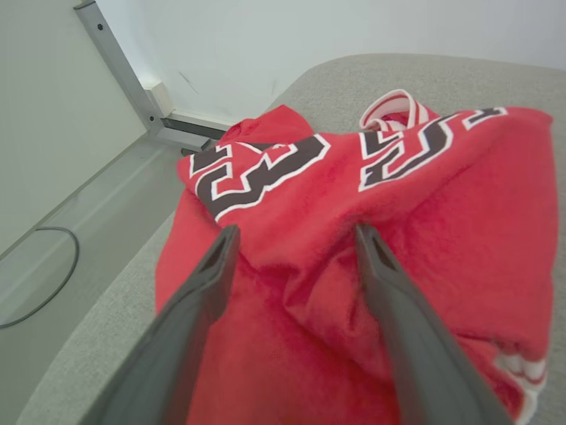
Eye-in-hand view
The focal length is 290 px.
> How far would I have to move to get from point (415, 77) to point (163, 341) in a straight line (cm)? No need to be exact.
33
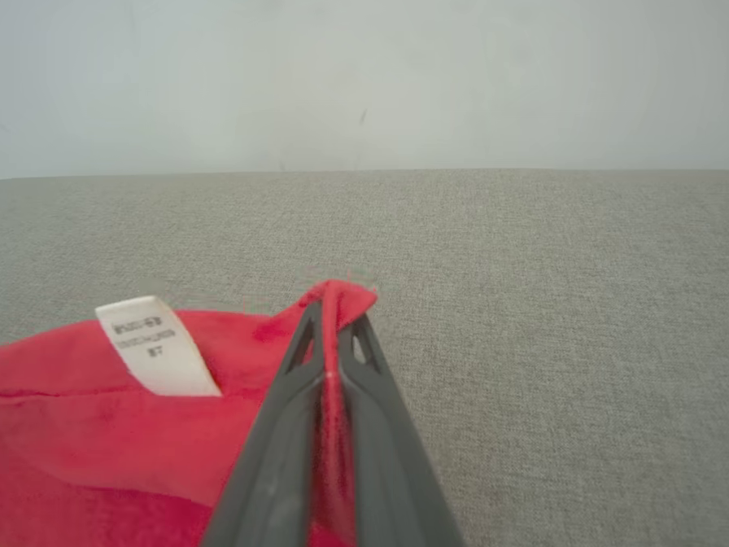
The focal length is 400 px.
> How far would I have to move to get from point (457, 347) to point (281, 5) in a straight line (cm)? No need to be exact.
44
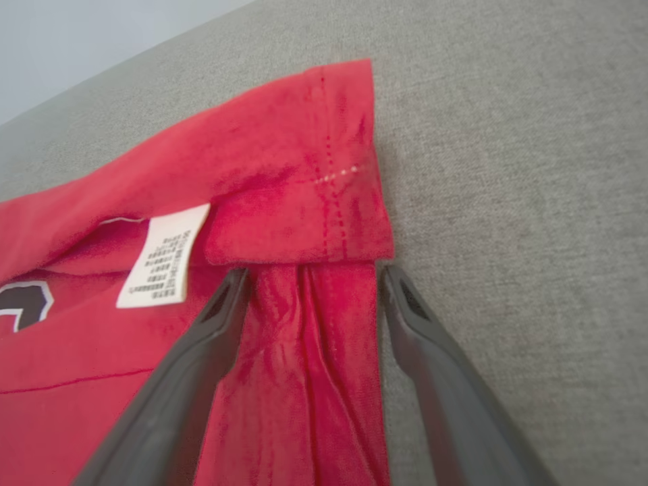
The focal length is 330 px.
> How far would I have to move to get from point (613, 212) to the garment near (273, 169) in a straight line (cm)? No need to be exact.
10
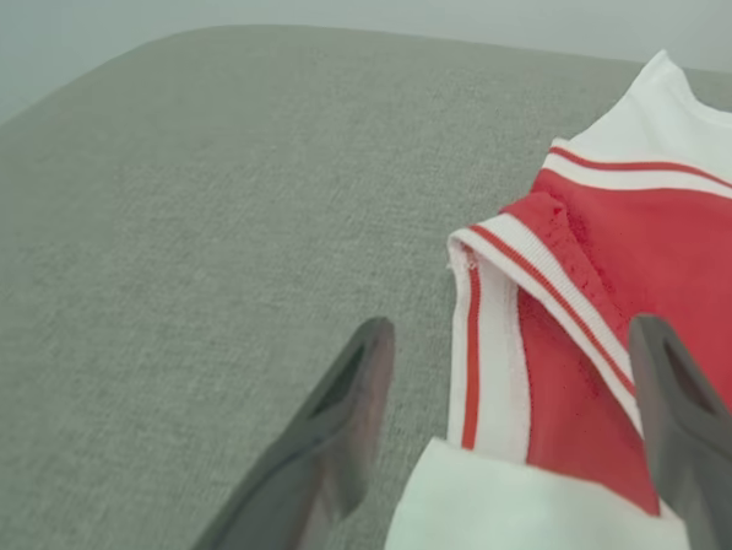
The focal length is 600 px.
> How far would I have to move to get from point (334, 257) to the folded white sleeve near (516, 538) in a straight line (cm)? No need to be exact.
12
